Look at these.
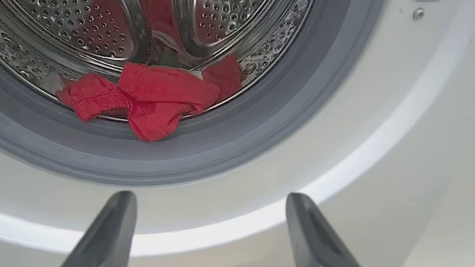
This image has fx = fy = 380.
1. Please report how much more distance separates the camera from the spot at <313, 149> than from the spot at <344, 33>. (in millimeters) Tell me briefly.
The spot at <313, 149> is 55 millimetres farther back.
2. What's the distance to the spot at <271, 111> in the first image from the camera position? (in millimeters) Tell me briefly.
323 millimetres.
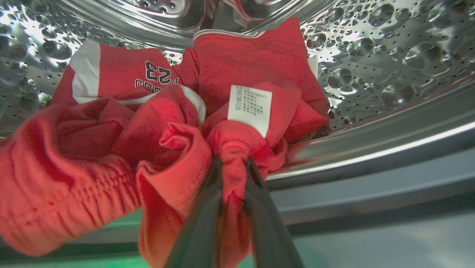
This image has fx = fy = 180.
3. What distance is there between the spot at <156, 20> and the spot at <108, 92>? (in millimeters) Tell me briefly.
150 millimetres
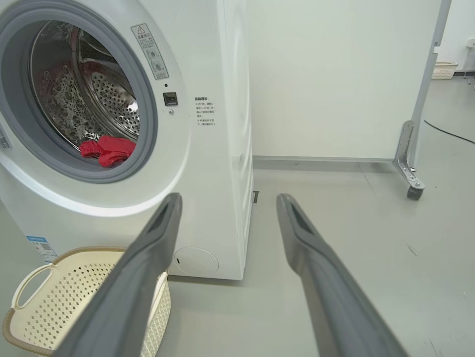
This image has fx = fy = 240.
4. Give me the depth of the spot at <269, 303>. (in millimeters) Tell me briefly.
Roughly 540 millimetres.
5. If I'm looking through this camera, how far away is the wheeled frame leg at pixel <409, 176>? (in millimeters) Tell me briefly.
I'd say 906 millimetres.
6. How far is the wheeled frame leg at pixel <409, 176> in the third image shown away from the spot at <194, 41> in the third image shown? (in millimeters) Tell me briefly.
Roughly 900 millimetres in a straight line.
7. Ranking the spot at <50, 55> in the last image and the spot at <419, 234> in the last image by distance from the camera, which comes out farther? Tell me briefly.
Looks like the spot at <419, 234> in the last image.
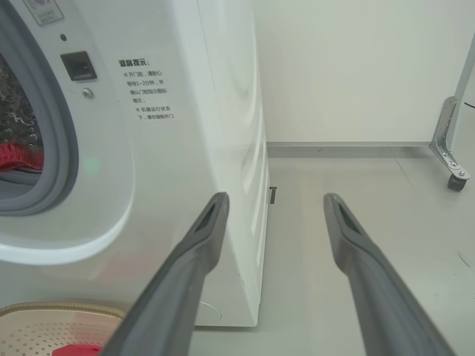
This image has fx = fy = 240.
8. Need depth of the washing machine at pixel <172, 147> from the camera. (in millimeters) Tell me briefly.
221 millimetres or so.
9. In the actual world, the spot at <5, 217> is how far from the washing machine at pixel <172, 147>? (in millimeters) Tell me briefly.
My estimate is 284 millimetres.
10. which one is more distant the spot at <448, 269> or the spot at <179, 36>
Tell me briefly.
The spot at <448, 269> is further.
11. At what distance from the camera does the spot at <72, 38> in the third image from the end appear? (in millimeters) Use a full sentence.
The camera is 197 millimetres from the spot at <72, 38> in the third image from the end.
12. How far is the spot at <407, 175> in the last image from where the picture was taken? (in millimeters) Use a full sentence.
The spot at <407, 175> in the last image sits about 732 millimetres away.
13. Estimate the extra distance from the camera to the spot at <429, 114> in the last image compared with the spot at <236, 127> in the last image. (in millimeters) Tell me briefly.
by 370 millimetres
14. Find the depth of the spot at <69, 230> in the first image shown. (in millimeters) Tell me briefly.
Maybe 334 millimetres.
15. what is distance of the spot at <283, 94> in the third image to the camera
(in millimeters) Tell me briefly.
Roughly 937 millimetres.
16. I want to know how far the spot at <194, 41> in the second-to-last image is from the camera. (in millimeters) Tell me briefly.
That's 343 millimetres.
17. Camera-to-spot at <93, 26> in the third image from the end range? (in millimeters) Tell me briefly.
Looks like 216 millimetres.
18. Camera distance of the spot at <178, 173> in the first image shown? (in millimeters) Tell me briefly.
The depth is 324 millimetres.
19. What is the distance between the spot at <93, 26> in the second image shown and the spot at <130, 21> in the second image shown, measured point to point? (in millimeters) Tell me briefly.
Estimated: 45 millimetres.
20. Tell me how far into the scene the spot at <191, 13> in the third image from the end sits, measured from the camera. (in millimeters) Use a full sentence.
The camera is 261 millimetres from the spot at <191, 13> in the third image from the end.
